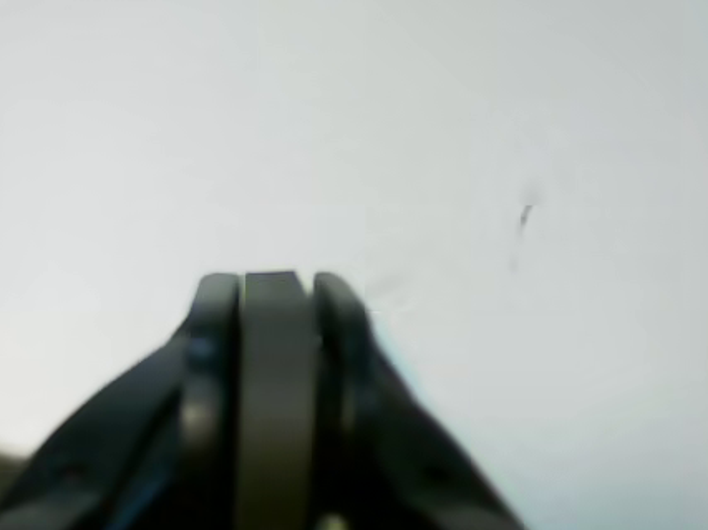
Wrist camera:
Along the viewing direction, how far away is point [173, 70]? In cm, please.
Approximately 11.7 cm.

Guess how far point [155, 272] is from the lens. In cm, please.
About 11.1 cm.

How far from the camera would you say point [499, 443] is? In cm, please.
I'd say 11.0 cm.

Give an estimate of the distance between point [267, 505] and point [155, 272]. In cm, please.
That's roughly 3.4 cm.

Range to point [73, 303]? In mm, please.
Looks like 108 mm.

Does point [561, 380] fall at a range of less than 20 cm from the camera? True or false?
True.

